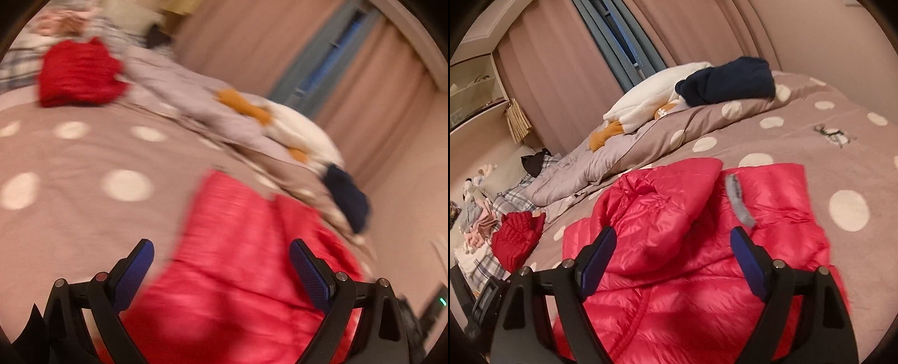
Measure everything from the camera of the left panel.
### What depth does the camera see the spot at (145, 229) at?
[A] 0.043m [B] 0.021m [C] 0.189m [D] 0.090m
C

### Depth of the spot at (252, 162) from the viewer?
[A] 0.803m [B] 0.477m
B

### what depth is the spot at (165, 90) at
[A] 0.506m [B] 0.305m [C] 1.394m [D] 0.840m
A

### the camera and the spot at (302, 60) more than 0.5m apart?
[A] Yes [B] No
A

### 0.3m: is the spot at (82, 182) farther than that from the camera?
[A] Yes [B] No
B

